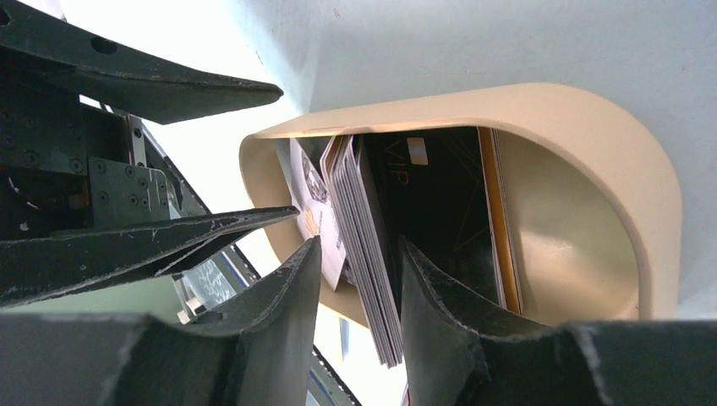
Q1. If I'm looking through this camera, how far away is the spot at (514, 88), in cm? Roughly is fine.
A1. 11 cm.

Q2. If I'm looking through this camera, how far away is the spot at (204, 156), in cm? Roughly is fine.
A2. 38 cm.

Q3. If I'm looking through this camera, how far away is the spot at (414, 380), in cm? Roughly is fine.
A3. 10 cm.

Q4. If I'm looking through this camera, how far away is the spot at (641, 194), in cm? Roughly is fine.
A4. 7 cm.

